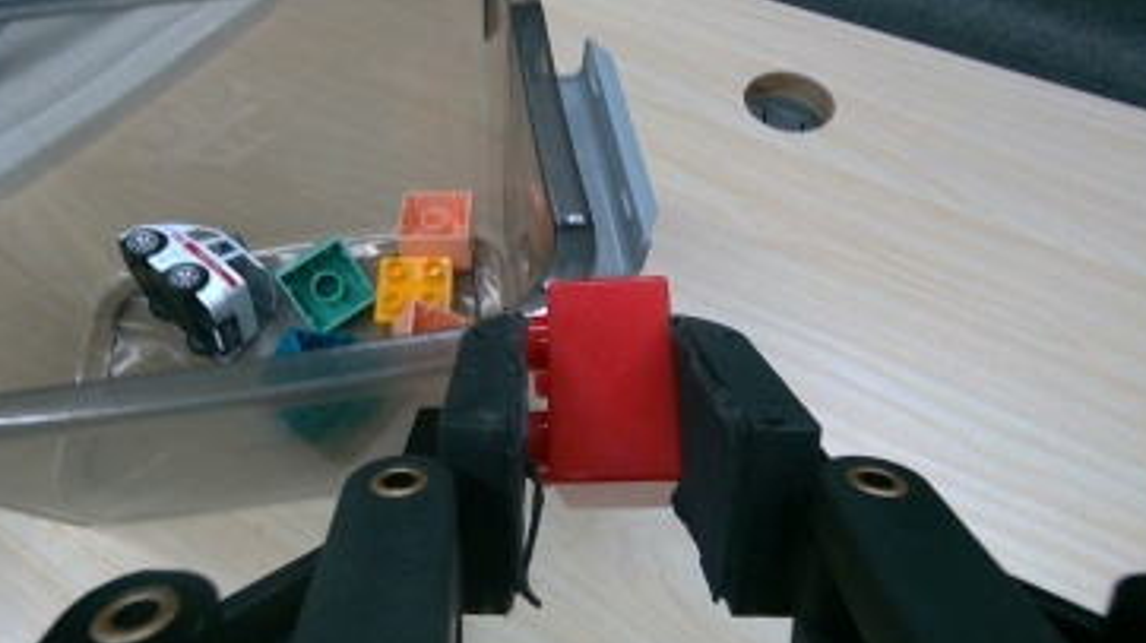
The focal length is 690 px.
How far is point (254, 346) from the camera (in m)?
0.30
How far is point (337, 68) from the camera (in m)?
0.26
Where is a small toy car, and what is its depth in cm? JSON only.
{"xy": [204, 280], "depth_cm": 27.5}
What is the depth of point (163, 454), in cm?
20.0
